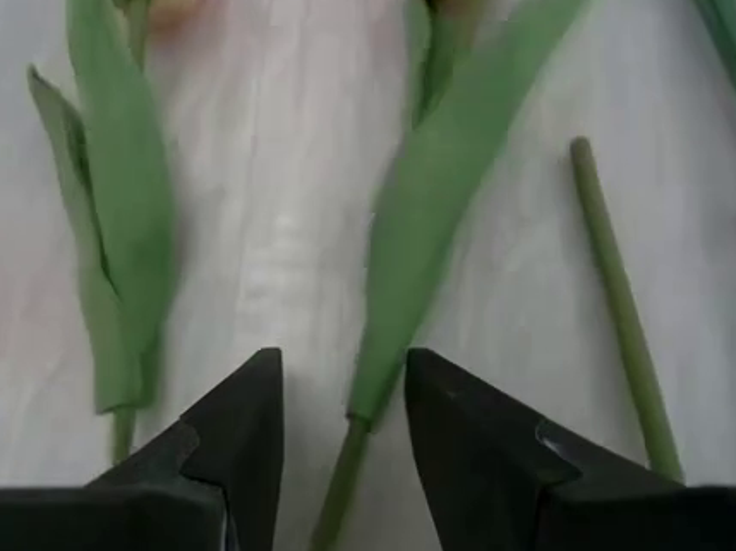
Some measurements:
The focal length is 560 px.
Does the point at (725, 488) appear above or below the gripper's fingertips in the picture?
below
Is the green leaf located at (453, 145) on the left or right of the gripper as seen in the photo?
right
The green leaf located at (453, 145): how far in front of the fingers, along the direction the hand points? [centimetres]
3.2
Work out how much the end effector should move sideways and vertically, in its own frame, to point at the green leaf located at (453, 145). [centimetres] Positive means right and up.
(2.6, 4.1)
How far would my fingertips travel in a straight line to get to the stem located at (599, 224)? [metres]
0.062
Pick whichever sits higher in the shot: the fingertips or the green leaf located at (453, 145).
the green leaf located at (453, 145)
